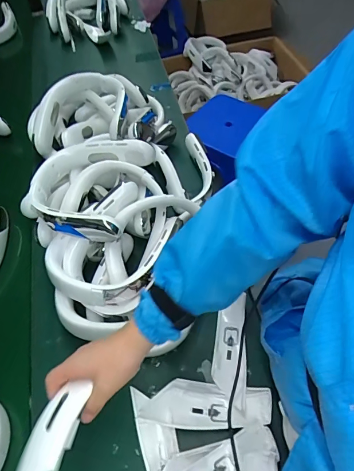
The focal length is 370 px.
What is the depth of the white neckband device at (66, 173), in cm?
63.7
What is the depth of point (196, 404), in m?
0.50
